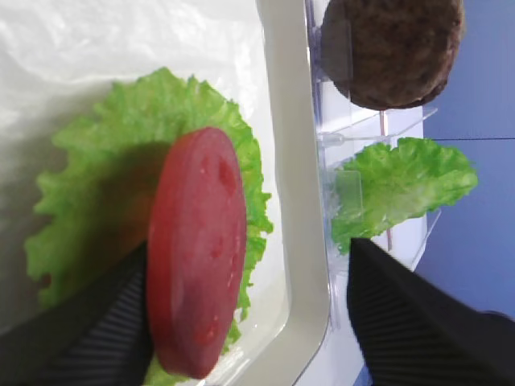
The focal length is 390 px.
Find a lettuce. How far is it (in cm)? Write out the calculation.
Pixel: (412, 178)
Endpoints: (340, 207), (460, 152)
Apparent size = √((460 − 340)² + (207 − 152)²) = 132 px
Real size ≈ 9.4 cm
Distance = focal length × real size / apparent size = 390 × 9.4 / 132 = 27.8 cm
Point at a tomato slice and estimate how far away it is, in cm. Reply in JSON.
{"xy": [197, 237], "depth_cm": 11.5}
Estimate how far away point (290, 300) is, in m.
0.265
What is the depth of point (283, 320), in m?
0.259
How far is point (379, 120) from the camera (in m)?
0.428
